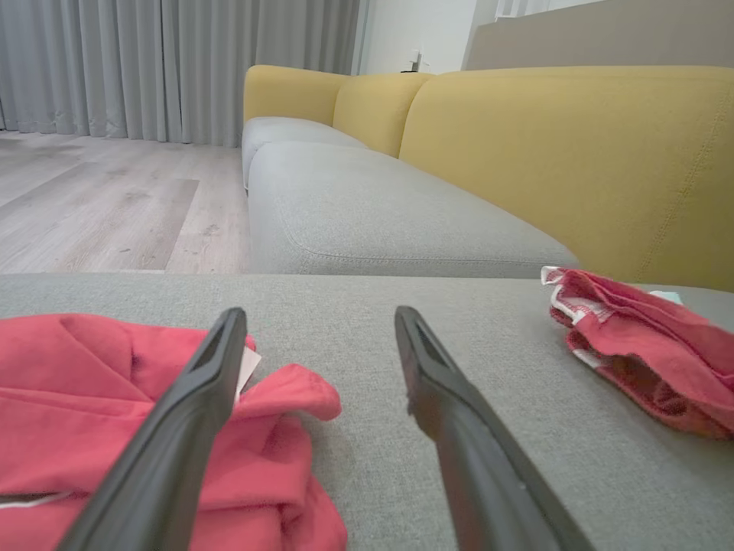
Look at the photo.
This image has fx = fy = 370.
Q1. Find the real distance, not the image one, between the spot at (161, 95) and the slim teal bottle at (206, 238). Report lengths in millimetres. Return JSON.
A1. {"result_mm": null}

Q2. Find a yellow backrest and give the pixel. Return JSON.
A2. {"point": [595, 154]}

